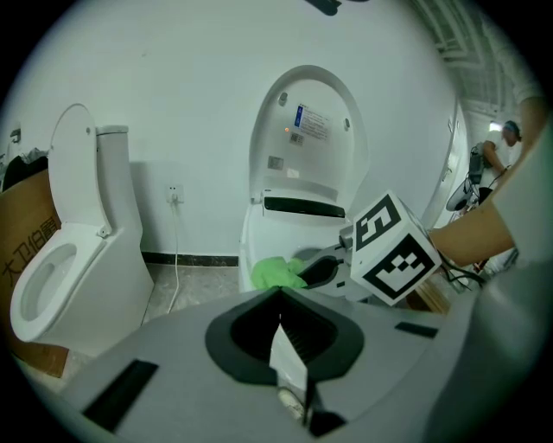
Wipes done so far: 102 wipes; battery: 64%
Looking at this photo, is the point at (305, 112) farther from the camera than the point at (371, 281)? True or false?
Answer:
True
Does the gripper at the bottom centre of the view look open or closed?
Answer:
It looks closed, with its fingertips together.
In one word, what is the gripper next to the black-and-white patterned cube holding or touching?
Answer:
Cloth
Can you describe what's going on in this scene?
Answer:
Two white toilets with raised lids stand against a white wall, and a device with a black-and-white patterned cube is reaching toward the one in the middle with something bright green. A cardboard box is at the left edge, and a person wearing a blue head covering is in the background on the right.
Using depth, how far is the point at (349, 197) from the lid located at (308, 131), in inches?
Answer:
Approx. 11.6 inches
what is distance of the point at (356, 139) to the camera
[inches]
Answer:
Approx. 16.4 inches
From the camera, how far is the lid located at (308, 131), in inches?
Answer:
Approx. 15.3 inches
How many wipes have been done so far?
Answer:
102 wipes have been done so far.
